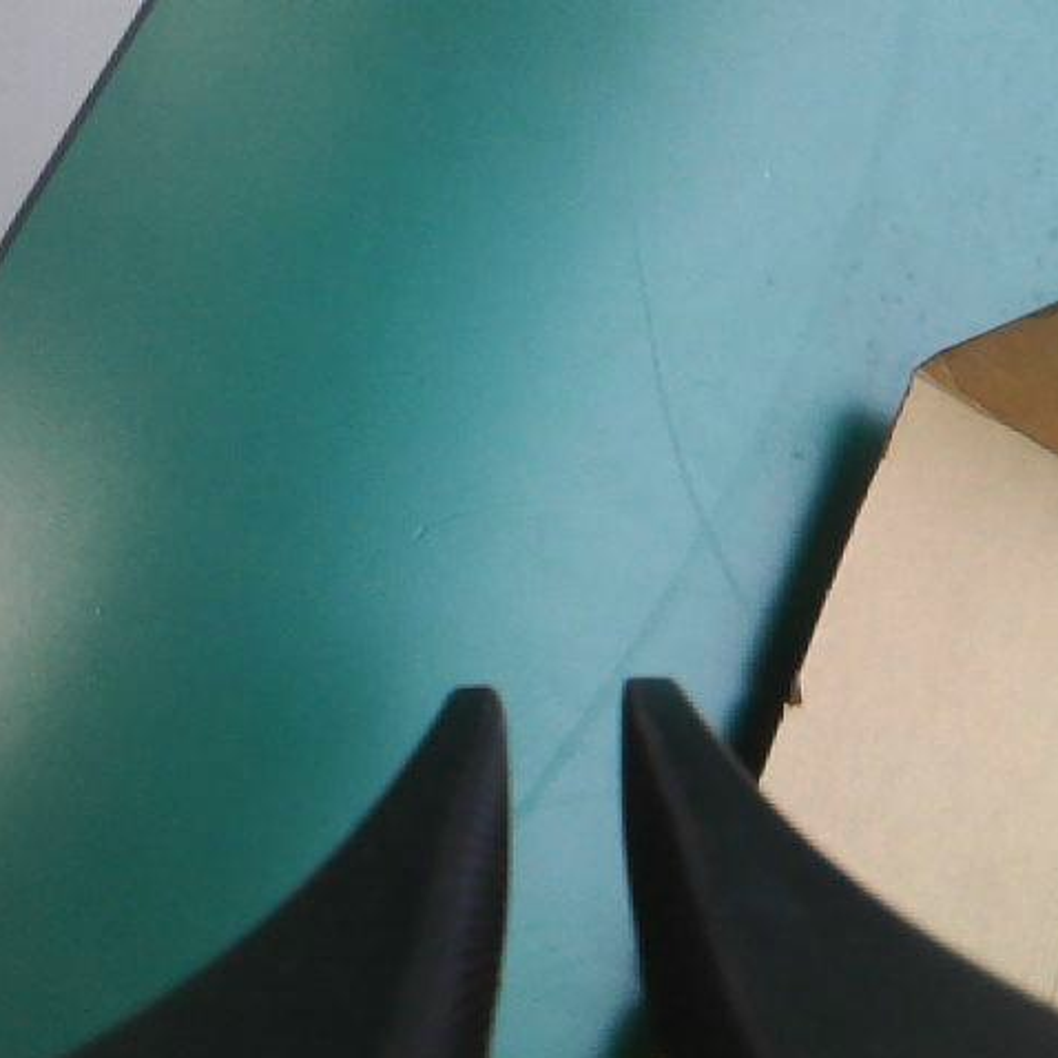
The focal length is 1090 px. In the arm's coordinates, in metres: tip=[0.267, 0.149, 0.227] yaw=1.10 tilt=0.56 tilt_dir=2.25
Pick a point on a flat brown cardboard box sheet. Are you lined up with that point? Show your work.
Flat brown cardboard box sheet: at (1003, 733)
Where the gripper would land: (404, 697)
Offset right in the image ~ 0.166 m
Offset up in the image ~ -0.016 m
Image right, in the arm's axes = (cos(yaw), sin(yaw)) = (cos(1.10), sin(1.10)) = (0.454, 0.891)
Image up, in the arm's axes = (-sin(yaw), cos(yaw)) = (-0.891, 0.454)
Move = offset right * image right + offset up * image up = 0.166 * (0.454, 0.891) + (-0.016) * (-0.891, 0.454) = (0.090, 0.141) m
Target = tip + move = (0.267, 0.149) + (0.090, 0.141) = (0.357, 0.290) m
Length of the move = sqrt(0.090**2 + 0.141**2) = 0.167 m
Lined up (within 0.02 m)? 0.167 >= 0.02, so no
